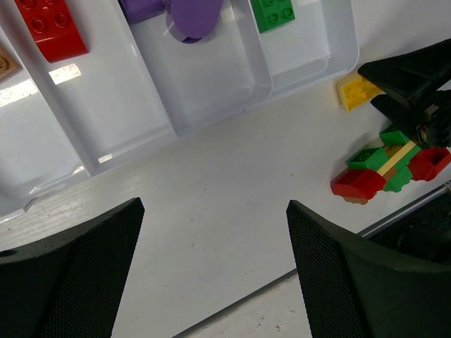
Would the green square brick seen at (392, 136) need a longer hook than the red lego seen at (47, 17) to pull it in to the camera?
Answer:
yes
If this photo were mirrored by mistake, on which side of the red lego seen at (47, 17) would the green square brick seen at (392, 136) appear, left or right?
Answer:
left
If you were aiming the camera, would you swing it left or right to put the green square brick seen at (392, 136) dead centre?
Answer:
right
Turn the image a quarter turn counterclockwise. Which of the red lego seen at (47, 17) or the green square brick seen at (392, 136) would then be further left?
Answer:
the red lego
